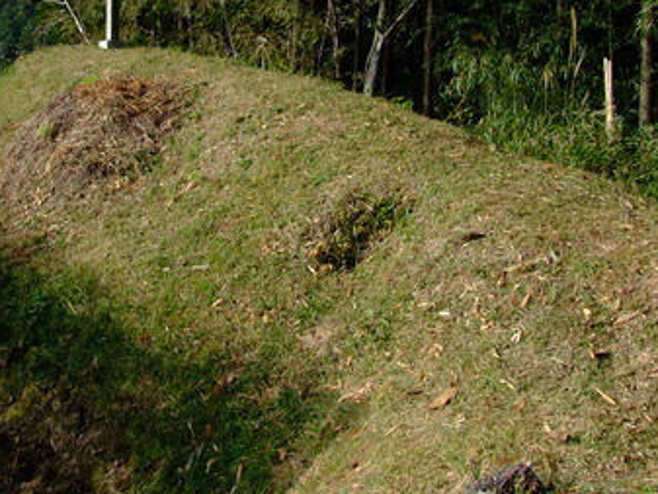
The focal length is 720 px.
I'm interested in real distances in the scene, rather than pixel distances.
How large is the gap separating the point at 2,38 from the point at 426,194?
30334mm

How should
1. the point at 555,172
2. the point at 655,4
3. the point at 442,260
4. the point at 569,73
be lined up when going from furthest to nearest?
the point at 569,73
the point at 655,4
the point at 555,172
the point at 442,260

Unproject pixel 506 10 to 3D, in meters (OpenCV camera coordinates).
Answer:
(2.07, -2.78, 8.45)

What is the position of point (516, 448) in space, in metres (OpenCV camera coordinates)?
(0.69, 0.74, 2.89)

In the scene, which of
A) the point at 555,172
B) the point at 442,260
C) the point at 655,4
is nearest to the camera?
the point at 442,260

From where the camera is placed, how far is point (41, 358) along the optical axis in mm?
4633

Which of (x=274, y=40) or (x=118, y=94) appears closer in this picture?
(x=118, y=94)

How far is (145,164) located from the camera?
6.18 m

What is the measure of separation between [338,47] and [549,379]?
266 inches

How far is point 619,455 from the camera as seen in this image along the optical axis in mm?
2770

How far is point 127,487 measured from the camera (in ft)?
12.4

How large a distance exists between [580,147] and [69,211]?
14.7 ft

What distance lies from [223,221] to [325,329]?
140cm

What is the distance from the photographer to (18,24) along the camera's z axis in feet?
98.4

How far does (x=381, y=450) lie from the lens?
3.18m

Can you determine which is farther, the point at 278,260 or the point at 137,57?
the point at 137,57

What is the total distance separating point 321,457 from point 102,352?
172 cm

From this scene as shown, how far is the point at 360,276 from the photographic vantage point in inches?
173

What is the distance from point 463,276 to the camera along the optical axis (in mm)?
3990

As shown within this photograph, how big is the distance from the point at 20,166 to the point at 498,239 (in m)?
4.87

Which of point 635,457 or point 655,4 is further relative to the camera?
point 655,4

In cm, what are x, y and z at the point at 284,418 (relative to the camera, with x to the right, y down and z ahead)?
(-23, 85, 370)

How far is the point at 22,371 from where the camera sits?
466 centimetres
